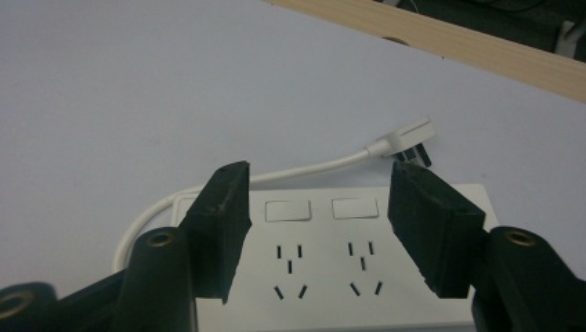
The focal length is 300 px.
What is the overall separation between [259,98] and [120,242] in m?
0.162

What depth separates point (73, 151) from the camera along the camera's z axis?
0.250m

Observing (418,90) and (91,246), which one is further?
(418,90)

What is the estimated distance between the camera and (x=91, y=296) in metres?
0.056

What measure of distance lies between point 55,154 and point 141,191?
0.288ft

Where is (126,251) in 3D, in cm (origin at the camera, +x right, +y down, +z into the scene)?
(-11.4, 5.9, 20.5)

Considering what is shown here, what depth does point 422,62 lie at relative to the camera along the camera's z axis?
0.974 ft

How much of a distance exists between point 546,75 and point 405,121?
0.178m

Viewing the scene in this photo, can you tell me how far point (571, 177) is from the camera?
237 mm

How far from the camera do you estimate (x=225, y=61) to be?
30.4cm

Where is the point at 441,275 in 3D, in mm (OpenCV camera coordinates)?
(38, 28, 76)

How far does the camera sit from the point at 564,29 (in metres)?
1.254

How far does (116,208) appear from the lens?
0.225m

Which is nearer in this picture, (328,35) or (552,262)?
(552,262)

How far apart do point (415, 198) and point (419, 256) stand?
0.016 meters

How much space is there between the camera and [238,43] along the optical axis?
1.043 feet

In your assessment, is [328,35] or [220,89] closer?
[220,89]

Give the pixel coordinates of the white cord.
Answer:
[303, 170]
